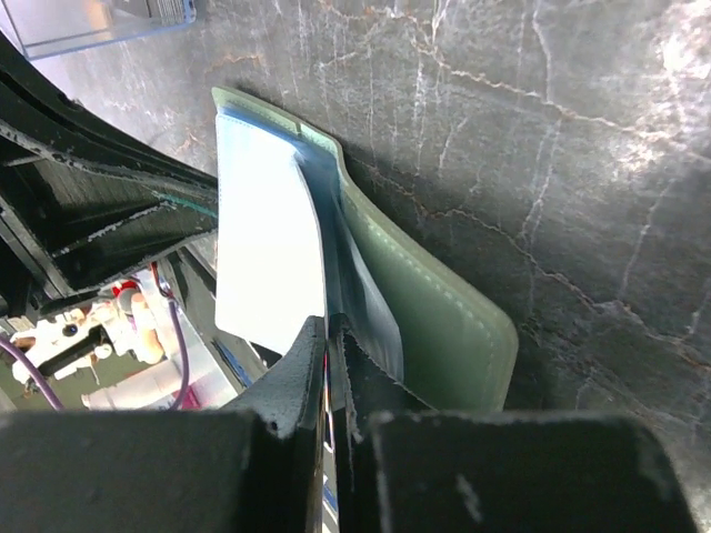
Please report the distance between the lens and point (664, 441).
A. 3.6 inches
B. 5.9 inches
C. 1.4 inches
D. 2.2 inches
A.
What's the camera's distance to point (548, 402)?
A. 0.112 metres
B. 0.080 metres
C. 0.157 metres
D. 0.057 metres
A.
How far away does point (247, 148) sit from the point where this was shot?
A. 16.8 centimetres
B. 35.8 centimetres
A.
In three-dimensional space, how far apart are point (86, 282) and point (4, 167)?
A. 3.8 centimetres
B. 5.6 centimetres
B.
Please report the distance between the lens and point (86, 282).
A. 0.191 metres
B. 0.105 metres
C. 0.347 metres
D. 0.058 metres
A.
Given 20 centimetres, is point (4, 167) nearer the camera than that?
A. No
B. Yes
B.
